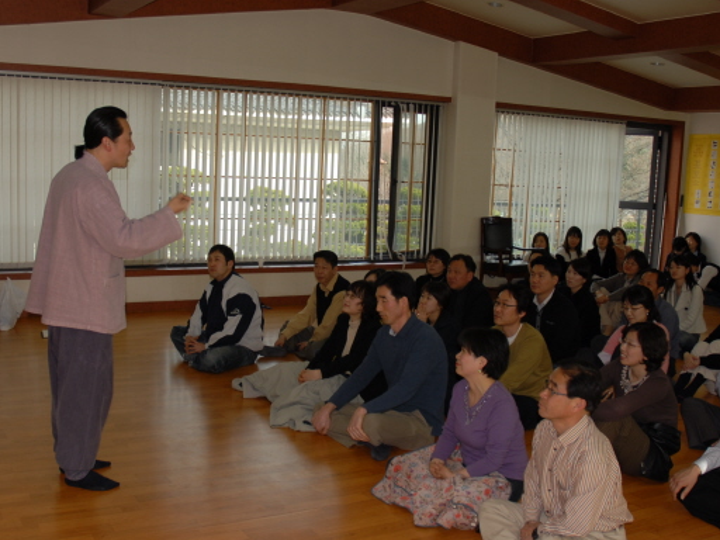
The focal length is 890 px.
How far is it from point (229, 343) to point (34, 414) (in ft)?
5.29

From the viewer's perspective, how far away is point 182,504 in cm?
375

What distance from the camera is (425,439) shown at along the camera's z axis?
14.5 feet

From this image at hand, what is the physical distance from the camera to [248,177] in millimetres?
9162

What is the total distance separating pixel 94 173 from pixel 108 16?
15.9ft

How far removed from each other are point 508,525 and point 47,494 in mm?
1968

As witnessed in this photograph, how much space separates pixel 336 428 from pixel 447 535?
3.99ft

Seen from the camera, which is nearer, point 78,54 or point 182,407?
point 182,407

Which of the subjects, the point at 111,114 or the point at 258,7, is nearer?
the point at 111,114

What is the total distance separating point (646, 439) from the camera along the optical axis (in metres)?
4.26

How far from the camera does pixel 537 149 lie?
37.2 ft

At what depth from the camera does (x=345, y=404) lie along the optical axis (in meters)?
4.65

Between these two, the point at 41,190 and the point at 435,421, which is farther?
the point at 41,190

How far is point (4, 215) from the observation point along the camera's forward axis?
7.99 meters

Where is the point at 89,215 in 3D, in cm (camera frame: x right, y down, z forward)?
(-110, -22, 357)

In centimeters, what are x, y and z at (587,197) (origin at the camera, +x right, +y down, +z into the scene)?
(298, -95, 1181)

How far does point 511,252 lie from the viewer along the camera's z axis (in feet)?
34.3

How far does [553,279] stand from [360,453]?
6.33 feet

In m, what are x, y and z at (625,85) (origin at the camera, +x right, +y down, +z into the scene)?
(3.38, -2.36, 11.57)

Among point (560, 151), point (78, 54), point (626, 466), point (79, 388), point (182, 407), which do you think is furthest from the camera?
point (560, 151)

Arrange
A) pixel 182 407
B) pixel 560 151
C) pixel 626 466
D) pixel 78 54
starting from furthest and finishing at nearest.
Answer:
pixel 560 151 > pixel 78 54 > pixel 182 407 > pixel 626 466

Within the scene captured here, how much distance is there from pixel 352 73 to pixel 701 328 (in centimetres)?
444

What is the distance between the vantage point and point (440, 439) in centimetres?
370
